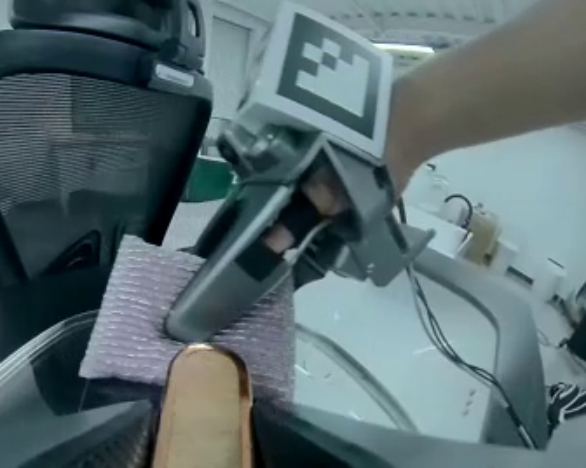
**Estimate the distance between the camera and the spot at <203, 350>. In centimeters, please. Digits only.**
10.3

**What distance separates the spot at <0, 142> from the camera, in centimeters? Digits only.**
13.6

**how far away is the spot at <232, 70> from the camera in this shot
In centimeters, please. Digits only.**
373.3

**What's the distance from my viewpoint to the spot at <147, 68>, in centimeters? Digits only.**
25.2

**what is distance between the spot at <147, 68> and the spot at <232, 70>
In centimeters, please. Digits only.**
422.5

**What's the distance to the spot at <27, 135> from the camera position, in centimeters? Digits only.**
16.1

